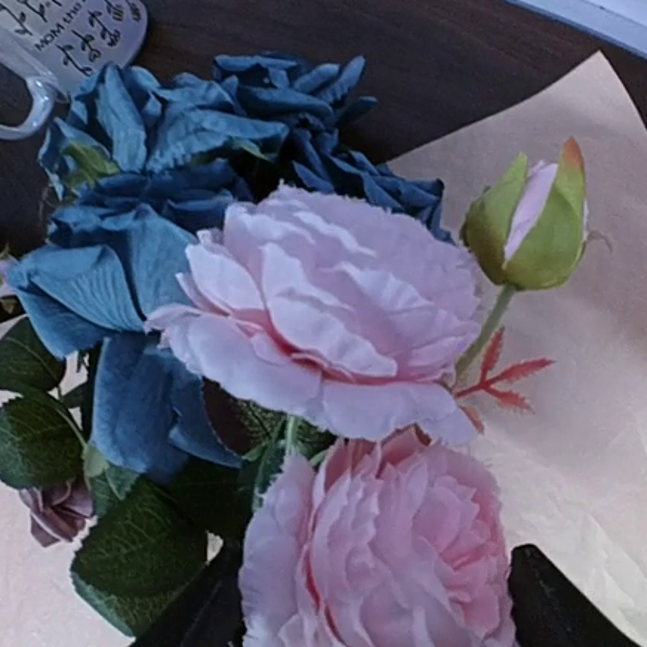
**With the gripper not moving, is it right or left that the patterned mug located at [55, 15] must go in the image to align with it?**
right

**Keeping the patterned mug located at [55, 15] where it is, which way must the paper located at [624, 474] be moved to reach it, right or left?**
left

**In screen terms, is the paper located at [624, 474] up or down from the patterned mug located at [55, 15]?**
down

